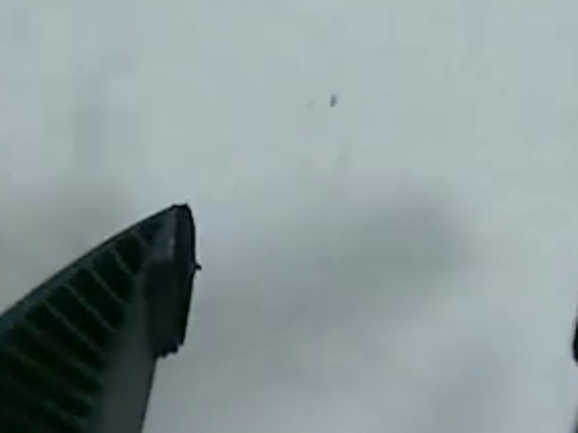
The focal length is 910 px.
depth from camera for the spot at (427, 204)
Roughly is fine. 173 mm
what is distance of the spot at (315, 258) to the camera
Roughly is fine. 169 mm
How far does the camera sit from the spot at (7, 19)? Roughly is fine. 161 mm
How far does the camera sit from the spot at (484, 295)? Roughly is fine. 174 mm
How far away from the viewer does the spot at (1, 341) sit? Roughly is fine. 103 mm
